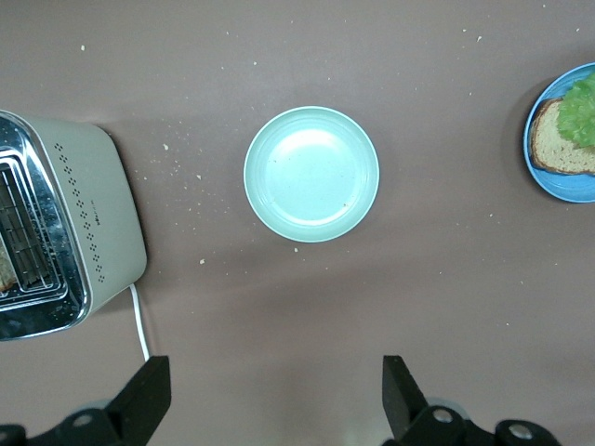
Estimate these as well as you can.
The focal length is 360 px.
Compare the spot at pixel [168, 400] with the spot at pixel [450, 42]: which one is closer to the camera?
the spot at pixel [168, 400]
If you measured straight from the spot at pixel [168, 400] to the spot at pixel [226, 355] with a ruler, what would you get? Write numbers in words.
four hundred eighty-nine millimetres
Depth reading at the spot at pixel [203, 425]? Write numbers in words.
six hundred thirty-nine millimetres
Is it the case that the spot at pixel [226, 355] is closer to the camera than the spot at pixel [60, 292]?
nope
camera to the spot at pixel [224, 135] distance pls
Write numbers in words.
five hundred forty millimetres
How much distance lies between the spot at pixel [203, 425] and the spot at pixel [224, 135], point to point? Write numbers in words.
five hundred six millimetres
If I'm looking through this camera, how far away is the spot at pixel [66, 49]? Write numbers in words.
five hundred fourteen millimetres
